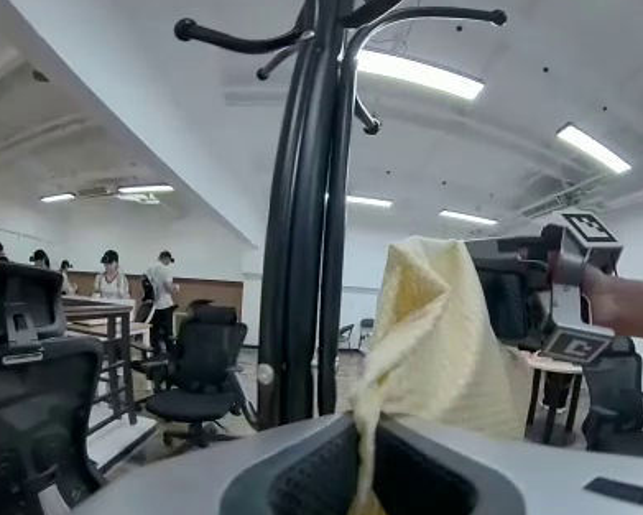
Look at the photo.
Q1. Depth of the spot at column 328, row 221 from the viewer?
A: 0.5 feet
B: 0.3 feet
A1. A

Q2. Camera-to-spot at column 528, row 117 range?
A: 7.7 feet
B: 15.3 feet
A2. A

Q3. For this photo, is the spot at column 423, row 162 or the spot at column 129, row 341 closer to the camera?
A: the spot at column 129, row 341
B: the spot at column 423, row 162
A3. A

